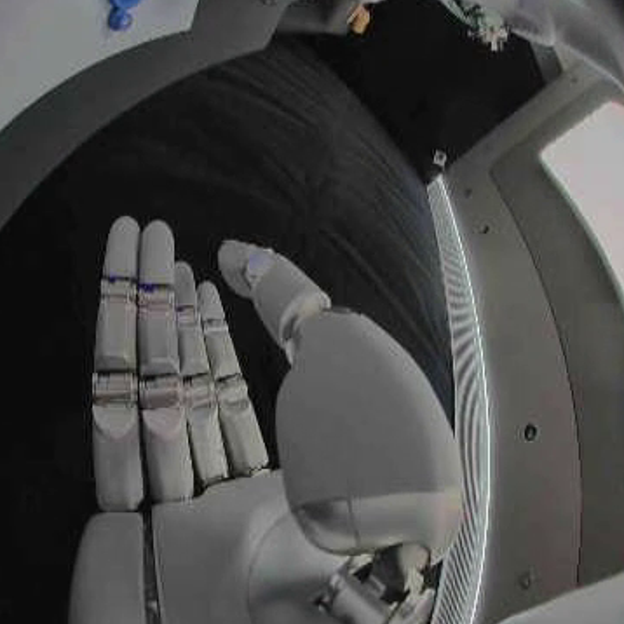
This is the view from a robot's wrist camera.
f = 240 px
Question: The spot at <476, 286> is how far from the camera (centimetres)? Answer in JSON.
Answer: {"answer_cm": 213.1}

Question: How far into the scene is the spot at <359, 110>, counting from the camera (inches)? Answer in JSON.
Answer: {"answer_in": 68.6}

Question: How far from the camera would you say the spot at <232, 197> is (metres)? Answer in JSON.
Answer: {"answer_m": 0.687}

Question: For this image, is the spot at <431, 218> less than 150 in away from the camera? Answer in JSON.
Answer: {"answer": true}

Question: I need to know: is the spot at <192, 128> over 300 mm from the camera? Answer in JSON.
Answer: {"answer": true}

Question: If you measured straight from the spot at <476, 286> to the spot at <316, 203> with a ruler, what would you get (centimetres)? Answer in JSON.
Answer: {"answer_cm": 202.6}

